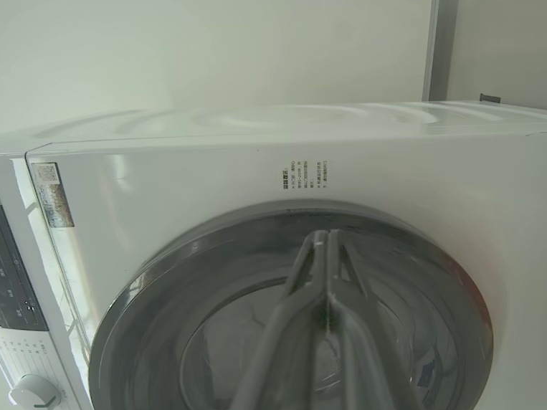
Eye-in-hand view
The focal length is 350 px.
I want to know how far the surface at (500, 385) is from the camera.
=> 47.5 cm
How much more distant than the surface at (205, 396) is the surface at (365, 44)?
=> 42.3 cm
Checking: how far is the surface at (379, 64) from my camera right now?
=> 93.5 cm
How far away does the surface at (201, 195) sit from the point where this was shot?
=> 39.5 cm
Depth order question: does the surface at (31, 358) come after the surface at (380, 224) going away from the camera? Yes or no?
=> yes
